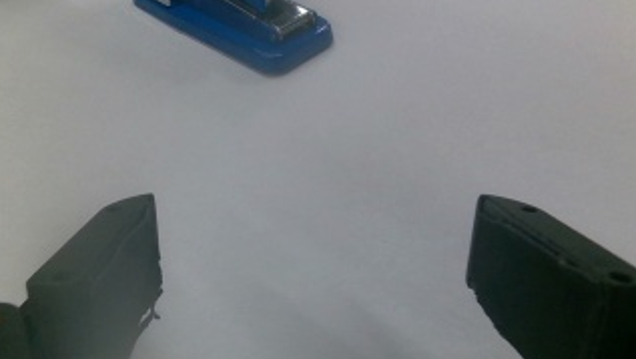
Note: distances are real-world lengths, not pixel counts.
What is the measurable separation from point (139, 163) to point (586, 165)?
18.3cm

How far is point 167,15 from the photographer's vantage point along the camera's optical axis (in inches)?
9.70

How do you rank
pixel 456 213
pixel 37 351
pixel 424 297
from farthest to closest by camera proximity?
pixel 456 213 > pixel 424 297 > pixel 37 351

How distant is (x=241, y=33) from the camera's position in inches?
8.90

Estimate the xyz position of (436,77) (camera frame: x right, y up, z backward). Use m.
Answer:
(0.057, 0.050, -0.222)

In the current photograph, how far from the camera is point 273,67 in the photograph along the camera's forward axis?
0.705 ft

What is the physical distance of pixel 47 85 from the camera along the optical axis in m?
0.212

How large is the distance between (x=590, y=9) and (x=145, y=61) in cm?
25.3

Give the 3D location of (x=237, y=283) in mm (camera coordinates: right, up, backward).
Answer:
(-27, -35, -144)

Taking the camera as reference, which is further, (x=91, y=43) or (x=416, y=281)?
(x=91, y=43)

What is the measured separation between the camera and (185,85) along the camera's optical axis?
21.4 cm

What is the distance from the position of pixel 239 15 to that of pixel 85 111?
3.63 inches

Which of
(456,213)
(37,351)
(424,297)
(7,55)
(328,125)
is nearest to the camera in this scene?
(37,351)

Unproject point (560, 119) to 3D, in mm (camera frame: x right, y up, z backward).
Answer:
(106, 26, -204)

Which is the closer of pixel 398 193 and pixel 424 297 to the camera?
pixel 424 297

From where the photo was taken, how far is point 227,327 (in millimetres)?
133

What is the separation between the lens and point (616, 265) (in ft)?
0.240

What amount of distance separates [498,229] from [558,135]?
5.17 inches

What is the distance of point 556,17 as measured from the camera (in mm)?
262

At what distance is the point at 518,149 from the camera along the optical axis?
0.626 ft

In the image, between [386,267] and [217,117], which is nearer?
[386,267]

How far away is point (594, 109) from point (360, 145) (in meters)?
0.109
